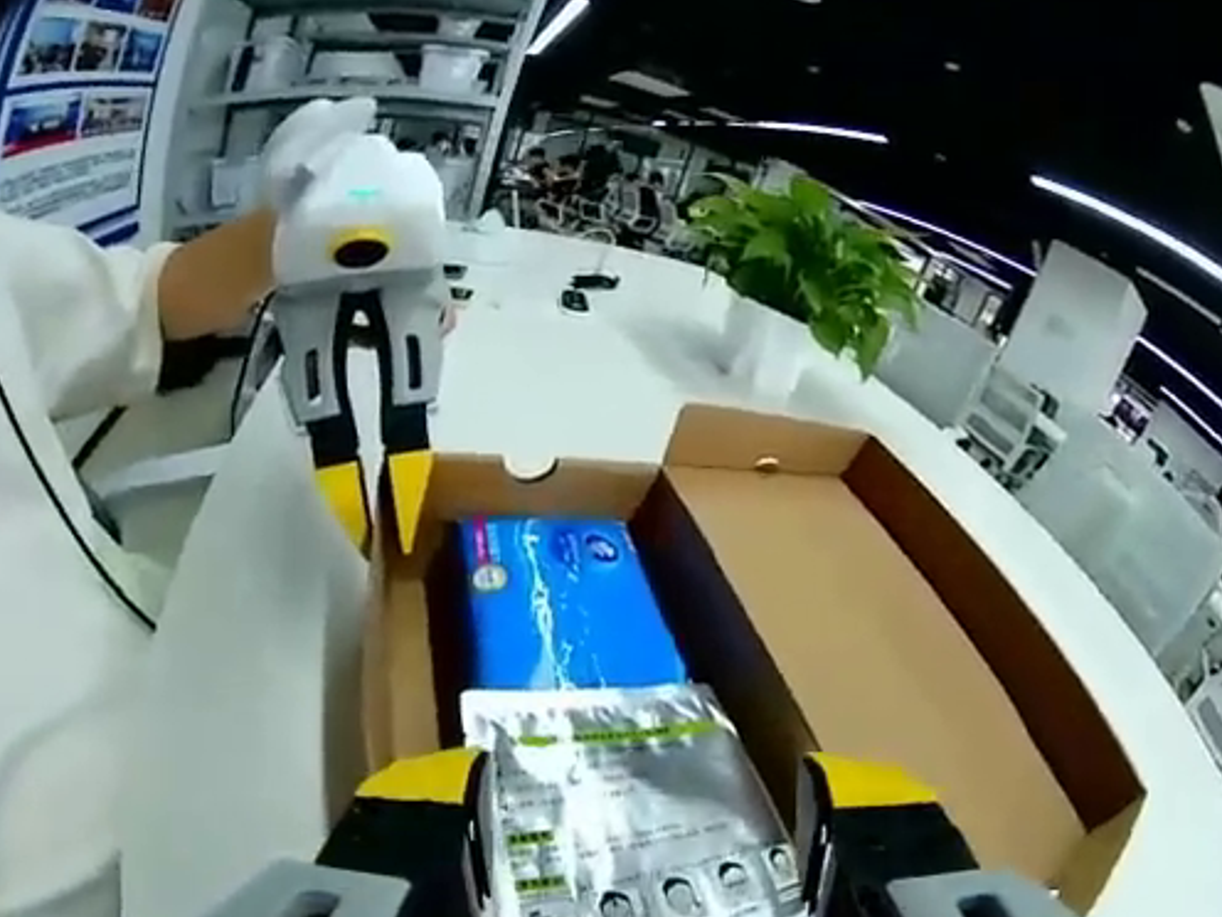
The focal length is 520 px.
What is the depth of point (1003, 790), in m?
0.17
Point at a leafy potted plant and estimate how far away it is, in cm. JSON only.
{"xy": [792, 255], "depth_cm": 60.3}
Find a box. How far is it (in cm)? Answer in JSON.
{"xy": [851, 627], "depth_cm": 23.2}
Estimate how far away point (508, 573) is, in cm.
24.1
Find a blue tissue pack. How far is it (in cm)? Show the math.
Pixel: (567, 615)
Opposite edges: (471, 605), (654, 599)
Size in the image = √((654 - 471)² + (605 - 599)²) = 183 px
Actual size ≈ 8.9 cm
Distance = focal length × actual size / size in the image = 520 × 8.9 / 183 = 25.3 cm
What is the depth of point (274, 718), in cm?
19.7
